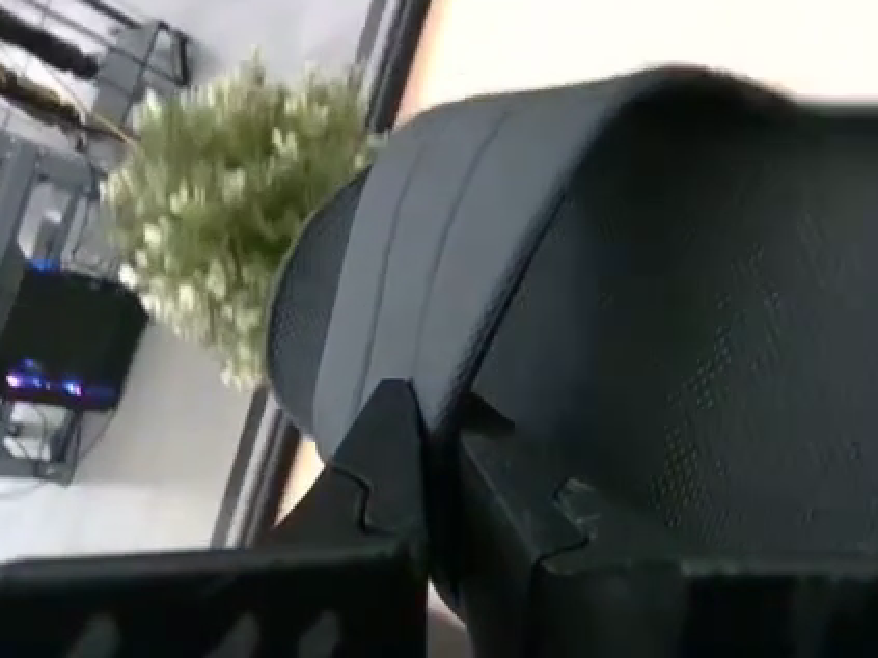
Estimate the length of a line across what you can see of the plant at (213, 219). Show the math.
Real size ≈ 14.8 cm
Edges: (164, 321), (279, 84)
Size in the image = sqrt((279 - 164)^2 + (321 - 84)^2) = 263 px
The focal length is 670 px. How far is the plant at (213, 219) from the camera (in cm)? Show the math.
Depth = focal length * real size / size in the image = 670 * 14.8 / 263 = 37.7 cm
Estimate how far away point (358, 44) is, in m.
2.05
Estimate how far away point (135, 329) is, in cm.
253.1
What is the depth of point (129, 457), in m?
2.38
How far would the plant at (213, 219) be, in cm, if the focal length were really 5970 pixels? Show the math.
Depth = focal length * real size / size in the image = 5970 * 14.8 / 263 = 336.0 cm
